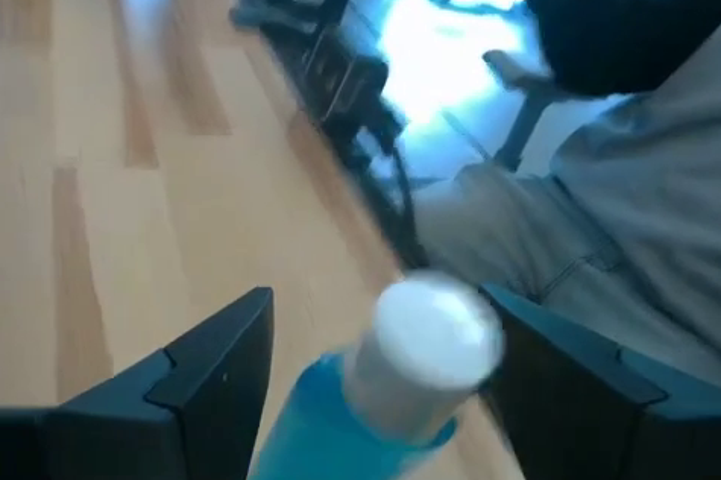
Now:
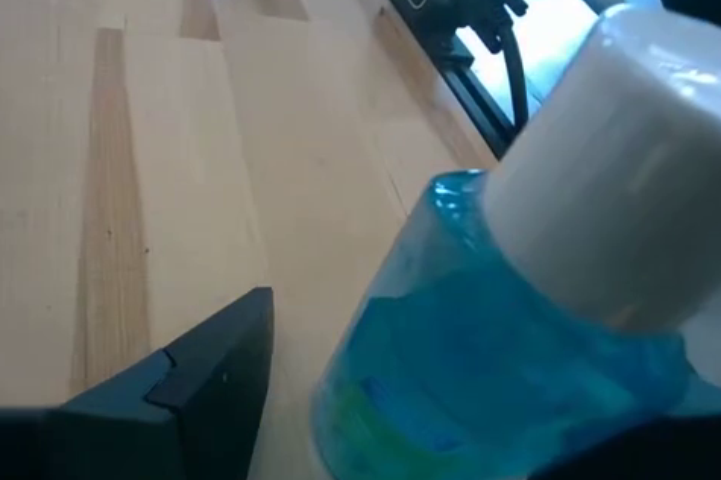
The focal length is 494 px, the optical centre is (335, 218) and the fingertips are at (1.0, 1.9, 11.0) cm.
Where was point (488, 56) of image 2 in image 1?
[382, 156]
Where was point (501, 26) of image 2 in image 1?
[388, 138]
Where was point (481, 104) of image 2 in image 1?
[377, 198]
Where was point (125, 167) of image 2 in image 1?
[87, 299]
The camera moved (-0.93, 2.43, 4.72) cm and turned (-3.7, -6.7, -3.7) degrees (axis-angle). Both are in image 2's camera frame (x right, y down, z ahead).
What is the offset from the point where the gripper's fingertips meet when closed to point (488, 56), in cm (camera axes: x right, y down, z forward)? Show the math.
Same point in image 1: (382, 156)
Lens distortion: small
Without the rotation = (382, 156) rotated by (3.7, 6.7, 3.7) degrees = (447, 127)
Disparity in y = 127 − 56 = 71 px
Pixels from centre = 127 − 218 = -91 px
Depth = (focal length × move down − pixels from centre × move ahead) / disparity = (494 × 2.43 − (-91) × 4.72) / 71 = (1200.42 − (-429.52)) / 71 = 1629.94 / 71 = 23.0 cm
Right of the camera = (x − centre x) × depth / focal length = (488 − 335) × 23.0 / 494 = 7.1 cm
Down from the camera = (y − centre y) × depth / focal length = (56 − 218) × 23.0 / 494 = -7.5 cm
From the fingertips = (right, down, depth) − fingertips = (7.1, -7.5, 23.0) − (1.0, 1.9, 11.0) = (6.1, -9.4, 12.0) cm
Between the fingers? no
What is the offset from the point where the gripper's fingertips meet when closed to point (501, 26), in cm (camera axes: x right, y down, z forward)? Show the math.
Same point in image 1: (388, 138)
Lens distortion: small
Without the rotation = (388, 138) rotated by (3.7, 6.7, 3.7) degrees = (455, 108)
Disparity in y = 108 − 26 = 82 px
Pixels from centre = 108 − 218 = -110 px
Depth = (focal length × move down − pixels from centre × move ahead) / disparity = (494 × 2.43 − (-110) × 4.72) / 82 = (1200.42 − (-519.2)) / 82 = 1719.62 / 82 = 21.0 cm
Right of the camera = (x − centre x) × depth / focal length = (501 − 335) × 21.0 / 494 = 7.1 cm
Down from the camera = (y − centre y) × depth / focal length = (26 − 218) × 21.0 / 494 = -8.2 cm
From the fingertips = (right, down, depth) − fingertips = (7.1, -8.2, 21.0) − (1.0, 1.9, 11.0) = (6.1, -10.1, 10.0) cm
Between the fingers? no
